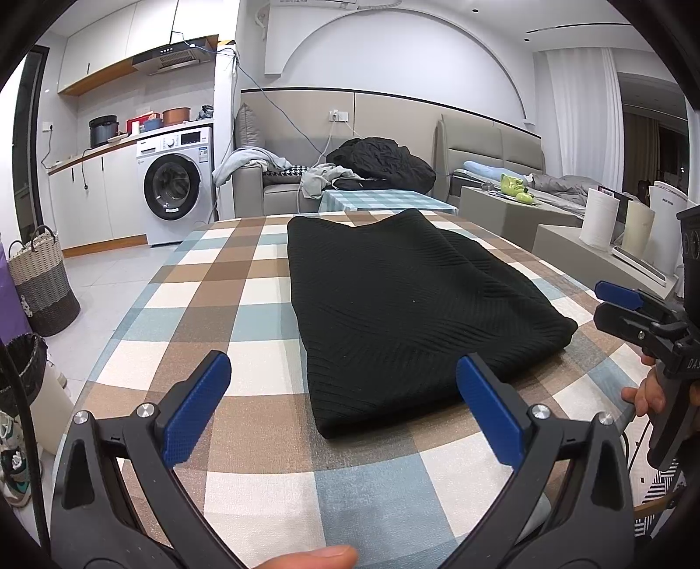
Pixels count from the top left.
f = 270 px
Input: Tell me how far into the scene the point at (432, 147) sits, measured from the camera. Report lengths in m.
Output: 3.08
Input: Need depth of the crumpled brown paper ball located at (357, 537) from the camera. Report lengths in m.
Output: Not in view
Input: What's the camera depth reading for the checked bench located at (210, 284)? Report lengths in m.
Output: 0.37
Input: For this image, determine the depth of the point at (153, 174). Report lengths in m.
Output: 1.96
